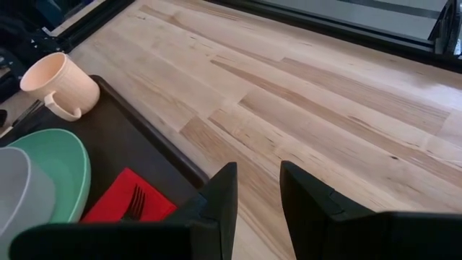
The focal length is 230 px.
Operator: How far must the end effector move forward until its tips are level with the red napkin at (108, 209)?
(a) 241 mm (b) 101 mm (c) 156 mm
Robot: c
Operator: Closer to the jaws, the cup at (55, 81) or is it the fork?
(a) the cup (b) the fork
Robot: b
Operator: distance left right from fingers to the red napkin?
(a) 180 mm to the left (b) 180 mm to the right
Robot: a
